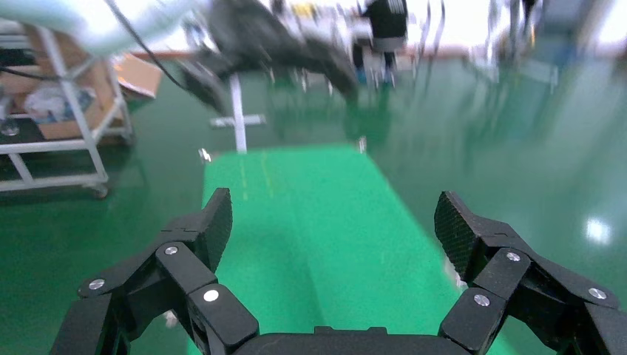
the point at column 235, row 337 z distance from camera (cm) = 7.3
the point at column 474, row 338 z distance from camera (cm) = 7.4
